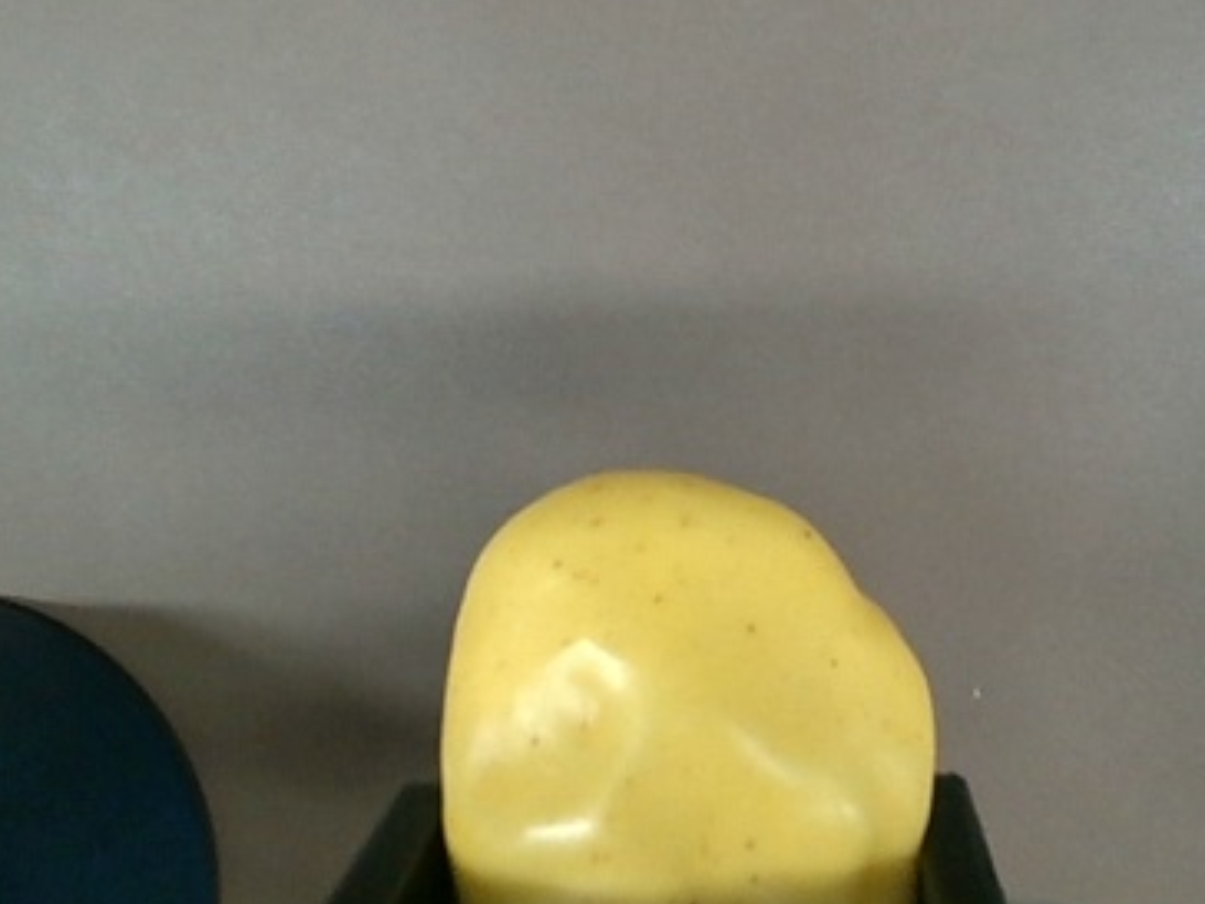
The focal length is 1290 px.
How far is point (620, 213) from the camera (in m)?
0.33
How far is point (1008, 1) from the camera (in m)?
0.30
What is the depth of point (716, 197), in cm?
32.0
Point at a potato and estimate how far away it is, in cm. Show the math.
Position in the image: (686, 723)
Edge pixels: (445, 816), (925, 816)
Apparent span = 925 - 445 = 480 px
Physical span ≈ 5.1 cm
Depth = focal length * physical span / apparent span = 1290 * 5.1 / 480 = 13.7 cm
